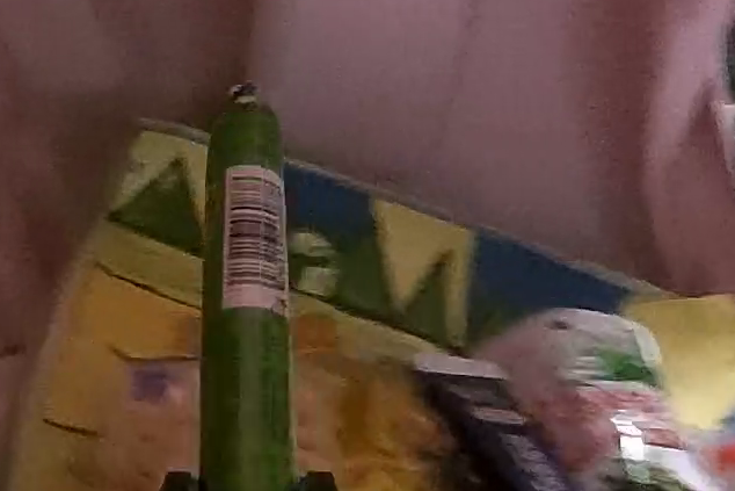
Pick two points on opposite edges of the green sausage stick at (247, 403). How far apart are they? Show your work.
Physical size: about 1.6 cm
Edge pixels: (199, 404), (291, 403)
Size in pixels = sqrt((291 - 199)^2 + (404 - 403)^2) = 92 px
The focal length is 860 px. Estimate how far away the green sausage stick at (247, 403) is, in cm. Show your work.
Distance from the camera = focal length * physical size / size in pixels = 860 * 1.6 / 92 = 15.0 cm
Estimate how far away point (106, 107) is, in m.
0.391
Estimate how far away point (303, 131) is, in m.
0.412
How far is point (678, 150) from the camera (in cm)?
42.6
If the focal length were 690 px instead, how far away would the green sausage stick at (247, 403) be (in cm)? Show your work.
Distance from the camera = focal length * physical size / size in pixels = 690 * 1.6 / 92 = 12.0 cm
